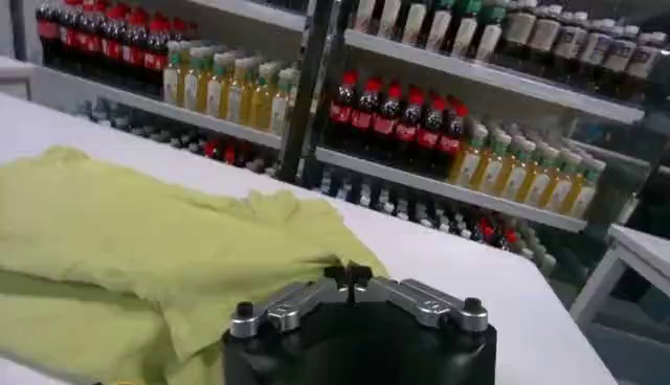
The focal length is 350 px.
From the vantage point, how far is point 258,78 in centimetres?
109.6

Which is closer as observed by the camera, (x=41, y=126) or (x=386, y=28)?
(x=41, y=126)

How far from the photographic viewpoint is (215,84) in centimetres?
109.8

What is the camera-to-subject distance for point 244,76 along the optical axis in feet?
3.588

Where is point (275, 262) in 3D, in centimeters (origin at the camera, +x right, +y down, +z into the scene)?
(-6.7, 6.6, 36.8)

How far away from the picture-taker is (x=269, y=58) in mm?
1337

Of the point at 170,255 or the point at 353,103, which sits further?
the point at 353,103

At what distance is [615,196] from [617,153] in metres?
0.139

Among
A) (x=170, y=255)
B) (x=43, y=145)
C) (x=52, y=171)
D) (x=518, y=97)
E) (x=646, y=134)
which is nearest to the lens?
(x=170, y=255)

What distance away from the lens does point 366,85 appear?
1.076 meters

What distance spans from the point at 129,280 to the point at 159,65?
102.2 centimetres

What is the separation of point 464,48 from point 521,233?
2.352 feet

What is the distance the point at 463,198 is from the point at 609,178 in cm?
44.1

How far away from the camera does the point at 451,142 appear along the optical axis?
1.074 metres

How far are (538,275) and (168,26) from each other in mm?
1251

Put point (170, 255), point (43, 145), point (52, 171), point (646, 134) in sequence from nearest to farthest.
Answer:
point (170, 255), point (52, 171), point (43, 145), point (646, 134)

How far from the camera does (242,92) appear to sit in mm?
1099

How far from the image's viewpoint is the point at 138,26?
108.5cm

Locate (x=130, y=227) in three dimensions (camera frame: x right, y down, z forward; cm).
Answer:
(-22.7, 3.1, 37.5)

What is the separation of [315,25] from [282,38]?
0.460 metres

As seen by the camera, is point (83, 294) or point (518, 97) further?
point (518, 97)

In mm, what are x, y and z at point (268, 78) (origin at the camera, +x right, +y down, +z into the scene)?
(-223, -379, 1090)

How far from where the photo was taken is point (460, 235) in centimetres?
116.3
